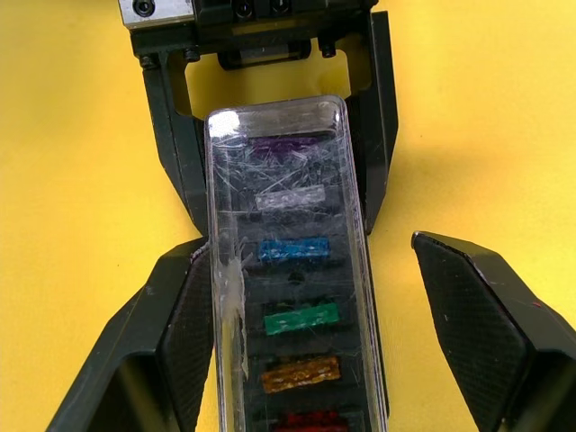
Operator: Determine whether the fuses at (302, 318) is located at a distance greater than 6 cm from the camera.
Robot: yes
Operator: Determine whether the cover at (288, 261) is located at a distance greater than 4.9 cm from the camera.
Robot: yes
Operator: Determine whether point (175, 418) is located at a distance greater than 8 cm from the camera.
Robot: no
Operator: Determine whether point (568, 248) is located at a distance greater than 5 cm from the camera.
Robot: yes
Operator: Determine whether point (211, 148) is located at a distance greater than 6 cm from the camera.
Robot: yes
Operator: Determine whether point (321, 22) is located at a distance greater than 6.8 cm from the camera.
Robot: yes
